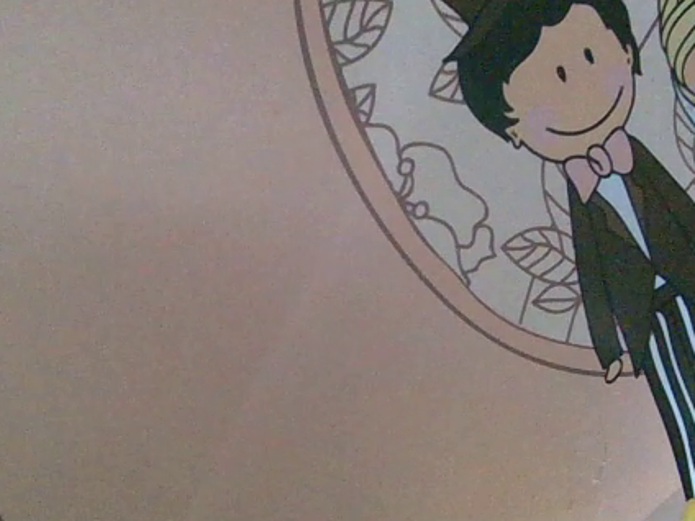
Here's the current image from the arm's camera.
1. What is the depth value of point (x=477, y=331)? Round it. Say it as you would aloud.
Nine centimetres.
2. What is the depth value of the lid at (x=222, y=321)? Round it. Say it as you would aloud.
Eight centimetres.
3. What is the depth value of point (x=640, y=166)? Round it. Say it as you would aloud.
Ten centimetres.
4. What is the depth value of point (x=576, y=69)? Round it. Say it as you would aloud.
Nine centimetres.
5. What is the depth value of point (x=692, y=356)? Round it. Say it as you would aloud.
Eleven centimetres.
